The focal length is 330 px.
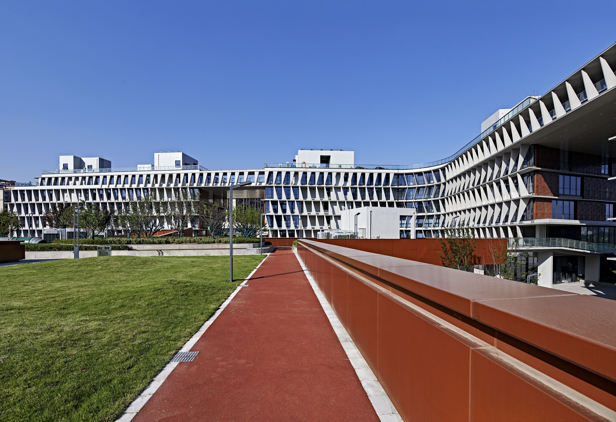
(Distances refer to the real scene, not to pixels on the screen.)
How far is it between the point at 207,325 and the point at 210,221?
43.5m

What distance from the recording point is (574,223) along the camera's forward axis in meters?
37.8

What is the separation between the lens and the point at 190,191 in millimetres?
64188

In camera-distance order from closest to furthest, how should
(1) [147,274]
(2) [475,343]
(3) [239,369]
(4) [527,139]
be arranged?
1. (2) [475,343]
2. (3) [239,369]
3. (1) [147,274]
4. (4) [527,139]

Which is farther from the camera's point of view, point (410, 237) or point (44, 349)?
point (410, 237)

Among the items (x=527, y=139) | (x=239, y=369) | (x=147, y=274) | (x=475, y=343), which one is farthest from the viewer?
(x=527, y=139)

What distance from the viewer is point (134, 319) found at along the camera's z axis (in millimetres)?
7941

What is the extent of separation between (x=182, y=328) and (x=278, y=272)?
10821mm

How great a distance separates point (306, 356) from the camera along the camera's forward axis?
573 centimetres

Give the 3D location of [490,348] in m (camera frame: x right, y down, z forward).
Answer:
(1.16, 0.87, 2.10)

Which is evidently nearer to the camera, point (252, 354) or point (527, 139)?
point (252, 354)

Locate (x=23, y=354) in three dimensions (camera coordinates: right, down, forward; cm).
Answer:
(-484, 244, 563)

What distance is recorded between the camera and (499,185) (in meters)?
42.5

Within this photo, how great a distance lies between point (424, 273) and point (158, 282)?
11.2 meters

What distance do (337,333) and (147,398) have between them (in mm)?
3767

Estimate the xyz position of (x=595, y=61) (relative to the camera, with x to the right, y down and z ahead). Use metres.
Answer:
(22.40, -11.70, 25.80)

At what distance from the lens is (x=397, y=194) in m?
66.2

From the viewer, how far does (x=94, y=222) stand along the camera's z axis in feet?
154

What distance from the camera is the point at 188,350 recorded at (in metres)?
5.96

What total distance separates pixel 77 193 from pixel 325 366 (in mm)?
78521

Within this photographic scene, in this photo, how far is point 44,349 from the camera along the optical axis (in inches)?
231

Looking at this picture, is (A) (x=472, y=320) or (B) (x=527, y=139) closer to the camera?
(A) (x=472, y=320)

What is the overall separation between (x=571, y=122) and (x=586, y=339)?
39.0 metres
